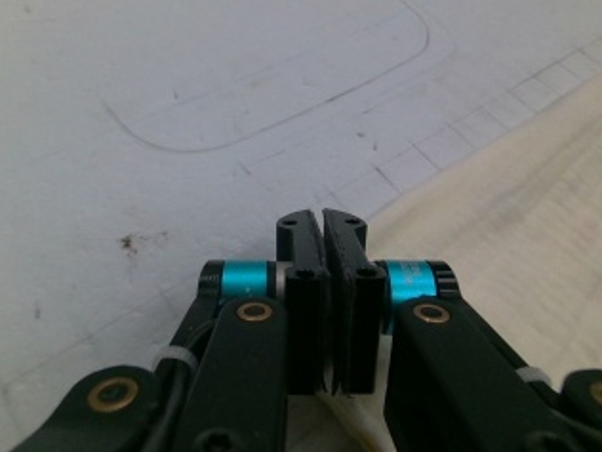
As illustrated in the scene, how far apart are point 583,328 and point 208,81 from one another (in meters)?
0.14

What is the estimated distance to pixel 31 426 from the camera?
3.39 inches

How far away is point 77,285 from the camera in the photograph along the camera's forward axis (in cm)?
10.3

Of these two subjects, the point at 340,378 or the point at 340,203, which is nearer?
the point at 340,378

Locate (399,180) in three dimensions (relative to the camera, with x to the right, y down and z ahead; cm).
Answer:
(3.3, -1.5, 14.1)

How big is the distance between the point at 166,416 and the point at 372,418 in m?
0.05

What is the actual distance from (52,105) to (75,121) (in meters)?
0.01

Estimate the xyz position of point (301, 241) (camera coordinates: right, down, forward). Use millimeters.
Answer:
(0, 3, 90)

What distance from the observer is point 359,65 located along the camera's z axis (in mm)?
168

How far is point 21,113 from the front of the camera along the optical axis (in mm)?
127

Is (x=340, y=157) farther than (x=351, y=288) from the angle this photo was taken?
Yes

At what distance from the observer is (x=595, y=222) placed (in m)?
0.15

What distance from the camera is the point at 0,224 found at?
0.11 metres

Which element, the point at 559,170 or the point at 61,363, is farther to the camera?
the point at 559,170

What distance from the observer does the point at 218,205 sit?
0.404 feet

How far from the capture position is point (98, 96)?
5.36 inches

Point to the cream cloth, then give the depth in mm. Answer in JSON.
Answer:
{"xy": [561, 216], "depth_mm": 145}

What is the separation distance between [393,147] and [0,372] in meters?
0.13
